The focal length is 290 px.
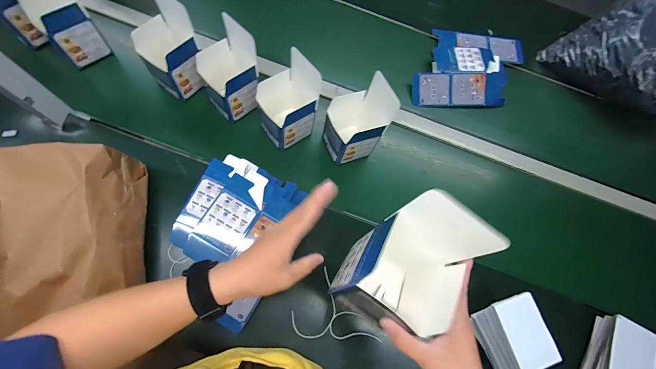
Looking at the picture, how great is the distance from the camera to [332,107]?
0.557 metres

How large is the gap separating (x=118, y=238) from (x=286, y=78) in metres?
0.388

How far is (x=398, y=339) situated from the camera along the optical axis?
29.4cm

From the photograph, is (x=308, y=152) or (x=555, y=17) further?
(x=555, y=17)

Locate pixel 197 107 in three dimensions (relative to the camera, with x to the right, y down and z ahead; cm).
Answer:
(-28.4, -16.6, 63.5)

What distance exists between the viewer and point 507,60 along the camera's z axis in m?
0.732

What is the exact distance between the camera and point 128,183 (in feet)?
1.598

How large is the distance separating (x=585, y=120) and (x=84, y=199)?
3.699 feet

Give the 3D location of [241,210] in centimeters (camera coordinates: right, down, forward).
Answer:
(-15.1, 4.6, 51.5)

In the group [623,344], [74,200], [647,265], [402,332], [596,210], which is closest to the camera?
[402,332]

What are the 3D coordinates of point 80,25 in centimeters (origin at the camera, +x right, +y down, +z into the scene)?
(-47.0, -30.2, 55.6)

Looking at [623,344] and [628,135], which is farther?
[628,135]

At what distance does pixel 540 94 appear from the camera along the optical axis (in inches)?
30.60

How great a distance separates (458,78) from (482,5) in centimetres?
26.6

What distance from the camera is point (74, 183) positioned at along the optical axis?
16.34 inches

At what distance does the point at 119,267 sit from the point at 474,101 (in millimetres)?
777

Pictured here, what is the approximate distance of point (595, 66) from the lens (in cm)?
68.3

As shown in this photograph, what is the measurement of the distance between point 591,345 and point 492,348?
0.211 meters

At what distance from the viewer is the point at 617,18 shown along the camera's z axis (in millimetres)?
675

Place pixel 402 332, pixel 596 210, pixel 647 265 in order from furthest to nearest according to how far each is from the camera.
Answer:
1. pixel 596 210
2. pixel 647 265
3. pixel 402 332

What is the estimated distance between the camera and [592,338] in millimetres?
549

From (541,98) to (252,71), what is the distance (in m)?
0.752
